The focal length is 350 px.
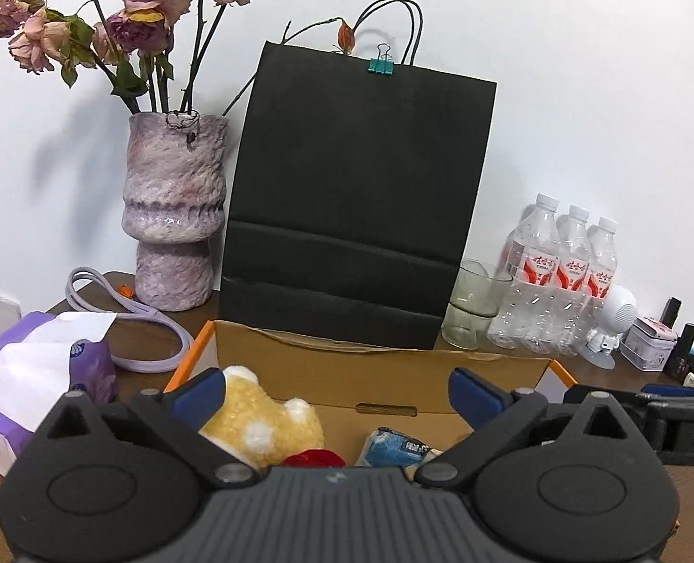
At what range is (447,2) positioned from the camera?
35.2 cm

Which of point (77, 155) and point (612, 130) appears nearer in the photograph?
point (612, 130)

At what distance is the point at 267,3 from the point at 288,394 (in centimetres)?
48.8

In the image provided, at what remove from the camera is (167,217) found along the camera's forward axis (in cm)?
34.5

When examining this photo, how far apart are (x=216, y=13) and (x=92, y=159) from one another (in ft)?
0.992

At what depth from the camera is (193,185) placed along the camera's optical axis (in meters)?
0.349

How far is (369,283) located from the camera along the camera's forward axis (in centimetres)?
37.7

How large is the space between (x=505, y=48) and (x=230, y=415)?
20.77 inches

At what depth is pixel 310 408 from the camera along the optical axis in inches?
8.75

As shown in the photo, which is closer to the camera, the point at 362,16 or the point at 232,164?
the point at 362,16

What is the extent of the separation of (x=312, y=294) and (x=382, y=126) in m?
0.194

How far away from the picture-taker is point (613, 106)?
384mm

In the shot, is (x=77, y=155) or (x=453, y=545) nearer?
(x=453, y=545)

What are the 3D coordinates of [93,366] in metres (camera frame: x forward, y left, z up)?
(0.201, 0.185, -0.062)

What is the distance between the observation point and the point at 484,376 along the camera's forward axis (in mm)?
304

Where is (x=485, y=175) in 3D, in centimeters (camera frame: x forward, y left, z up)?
(44.2, -19.1, 14.6)

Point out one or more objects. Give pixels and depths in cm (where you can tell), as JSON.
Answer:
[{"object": "blue packet", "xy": [396, 448], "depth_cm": 23.9}, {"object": "open cardboard box", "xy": [377, 368], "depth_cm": 29.3}, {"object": "yellow plush toy", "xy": [265, 424], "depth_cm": 17.8}, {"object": "lilac cable", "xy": [150, 365]}, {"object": "black paper bag", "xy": [354, 195], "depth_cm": 35.0}, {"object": "purple tissue pack", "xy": [35, 378]}]

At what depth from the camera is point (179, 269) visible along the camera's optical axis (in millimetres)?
389
